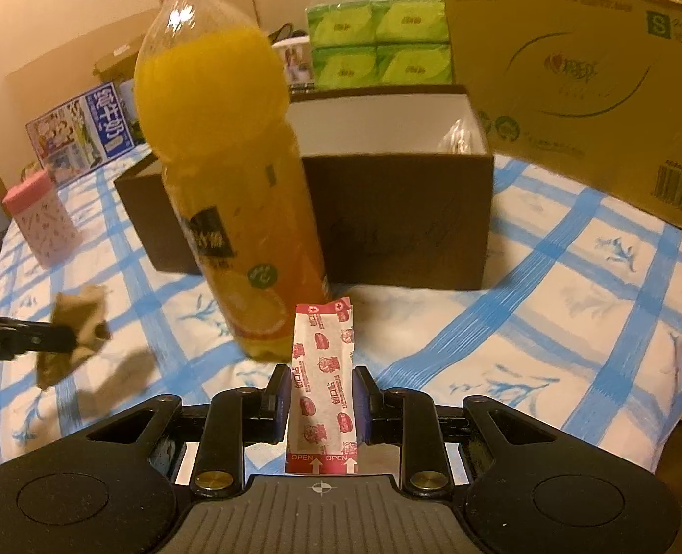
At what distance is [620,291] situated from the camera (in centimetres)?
25.7

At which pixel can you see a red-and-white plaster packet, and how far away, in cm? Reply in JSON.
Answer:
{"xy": [324, 379], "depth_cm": 14.5}

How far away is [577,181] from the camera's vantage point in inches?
15.65

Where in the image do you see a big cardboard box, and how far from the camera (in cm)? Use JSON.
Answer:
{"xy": [581, 75], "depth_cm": 32.0}

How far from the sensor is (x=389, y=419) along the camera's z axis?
9.4cm

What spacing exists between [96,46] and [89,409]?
1.72 metres

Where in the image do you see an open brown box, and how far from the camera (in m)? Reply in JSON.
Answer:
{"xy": [400, 222], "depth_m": 0.263}

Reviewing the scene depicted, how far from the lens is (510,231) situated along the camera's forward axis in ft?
1.13

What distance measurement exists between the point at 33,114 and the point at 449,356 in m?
1.85

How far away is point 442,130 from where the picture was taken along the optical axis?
43.1 cm

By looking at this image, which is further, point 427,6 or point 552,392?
point 427,6

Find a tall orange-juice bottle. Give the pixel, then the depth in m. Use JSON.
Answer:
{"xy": [224, 183], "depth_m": 0.180}

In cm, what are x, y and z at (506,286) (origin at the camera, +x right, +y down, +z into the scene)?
(14.0, 0.8, 28.7)

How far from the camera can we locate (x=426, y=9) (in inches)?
17.59

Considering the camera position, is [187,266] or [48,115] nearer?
[187,266]

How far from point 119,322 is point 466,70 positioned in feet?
1.82

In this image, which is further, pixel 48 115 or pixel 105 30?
pixel 105 30

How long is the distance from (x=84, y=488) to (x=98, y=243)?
0.53m

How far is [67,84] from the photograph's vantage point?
1130 millimetres

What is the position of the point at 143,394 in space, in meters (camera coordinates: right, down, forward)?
(-0.154, 0.092, 0.248)

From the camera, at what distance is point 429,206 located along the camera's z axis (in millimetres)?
248

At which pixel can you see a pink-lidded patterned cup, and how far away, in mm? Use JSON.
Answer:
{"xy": [45, 222], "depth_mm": 407}
